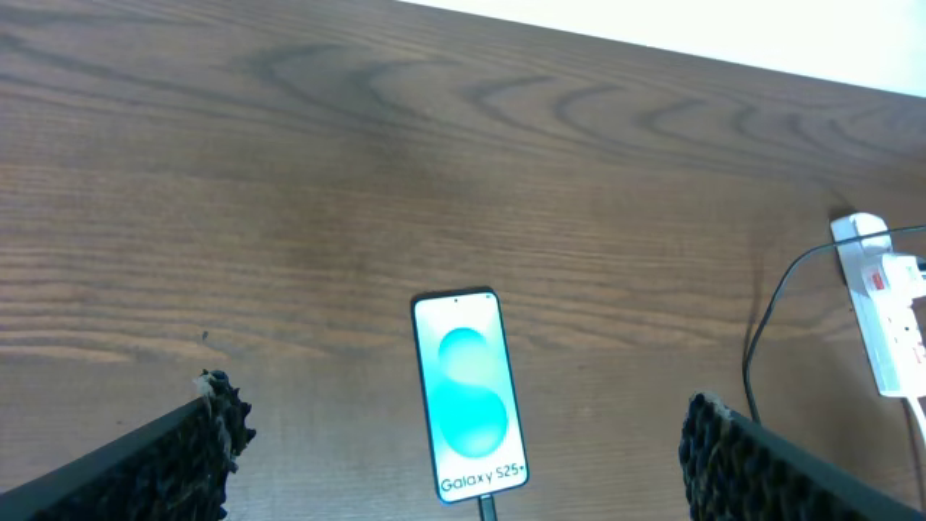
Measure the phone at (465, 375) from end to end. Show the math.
Real span ~ 15.8 cm
Endpoints: (452, 292), (484, 493)
Apparent span = sqrt((484 - 452)**2 + (493 - 292)**2) = 204 px
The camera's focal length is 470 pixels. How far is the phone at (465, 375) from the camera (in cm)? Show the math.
Distance from the camera = focal length * real span / apparent span = 470 * 15.8 / 204 = 36.4 cm
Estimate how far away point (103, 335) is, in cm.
32.4
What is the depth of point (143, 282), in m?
0.340
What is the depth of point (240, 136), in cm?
38.8
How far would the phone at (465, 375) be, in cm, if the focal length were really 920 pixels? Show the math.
Distance from the camera = focal length * real span / apparent span = 920 * 15.8 / 204 = 71.3 cm
